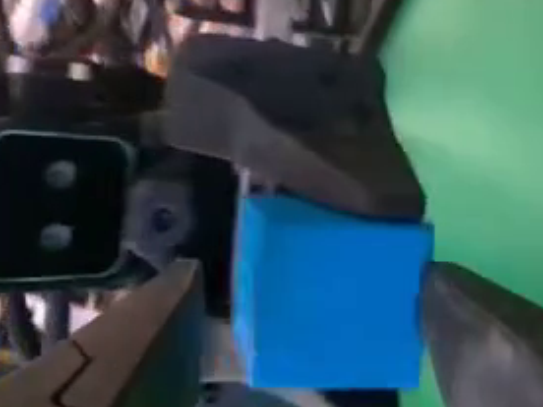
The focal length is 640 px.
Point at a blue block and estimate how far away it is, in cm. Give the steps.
Pixel: (329, 264)
Endpoints: (321, 389), (337, 212)
Apparent size = sqrt((337 - 321)^2 + (389 - 212)^2) = 178 px
Actual size ≈ 2.9 cm
Depth = focal length * actual size / apparent size = 640 * 2.9 / 178 = 10.4 cm
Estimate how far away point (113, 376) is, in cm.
6.5
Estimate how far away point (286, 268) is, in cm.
10.6
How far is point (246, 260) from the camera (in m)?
0.116
